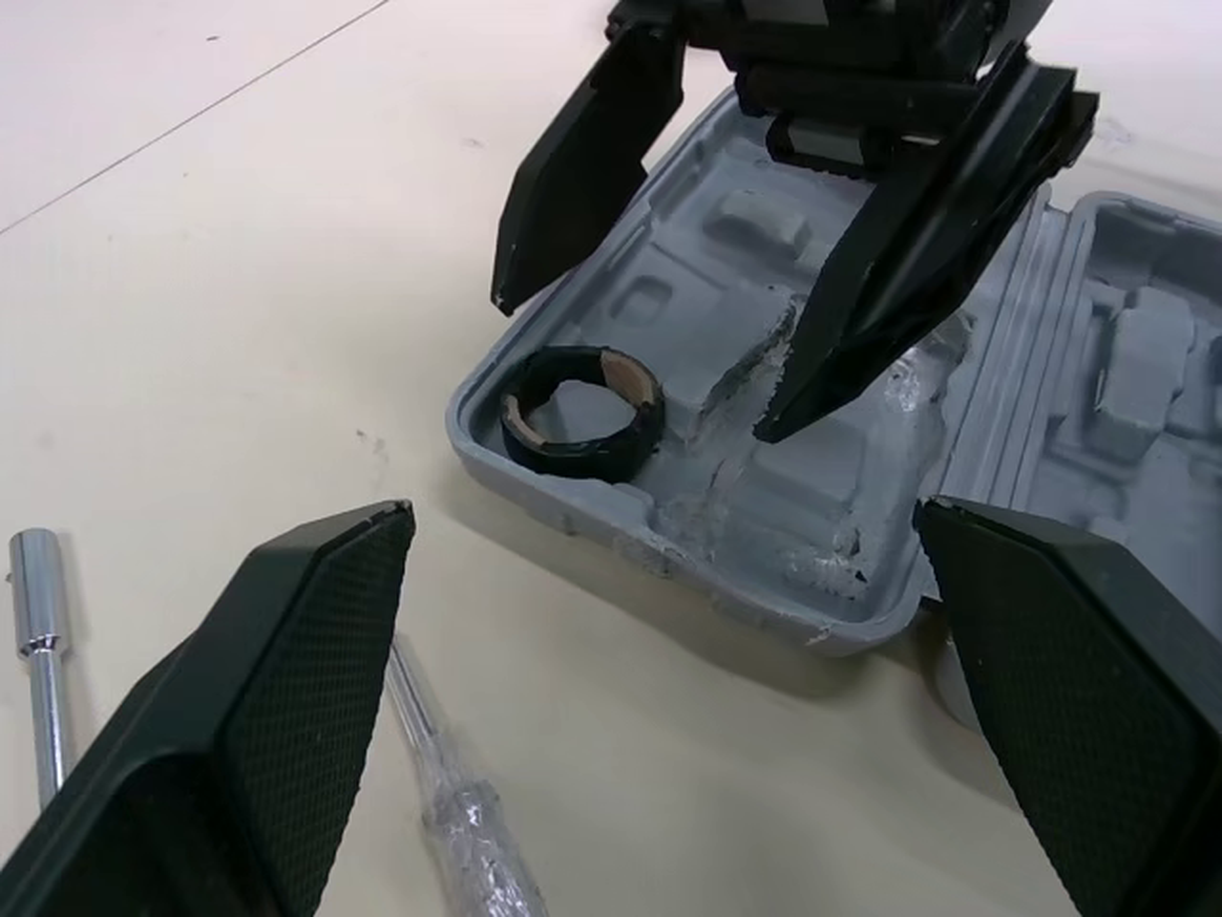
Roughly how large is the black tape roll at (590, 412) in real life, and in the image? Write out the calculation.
Physical size ≈ 4.3 cm
Endpoints: (501, 402), (664, 422)
Size in the image = √((664 − 501)² + (422 − 402)²) = 164 px
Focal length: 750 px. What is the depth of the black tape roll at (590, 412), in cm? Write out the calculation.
Distance from the camera = focal length × physical size ÷ size in the image = 750 × 4.3 ÷ 164 = 19.7 cm
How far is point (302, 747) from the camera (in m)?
0.07
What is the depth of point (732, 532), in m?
0.19
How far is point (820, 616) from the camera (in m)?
0.16
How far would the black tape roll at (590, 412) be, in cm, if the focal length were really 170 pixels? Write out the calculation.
Distance from the camera = focal length × physical size ÷ size in the image = 170 × 4.3 ÷ 164 = 4.5 cm
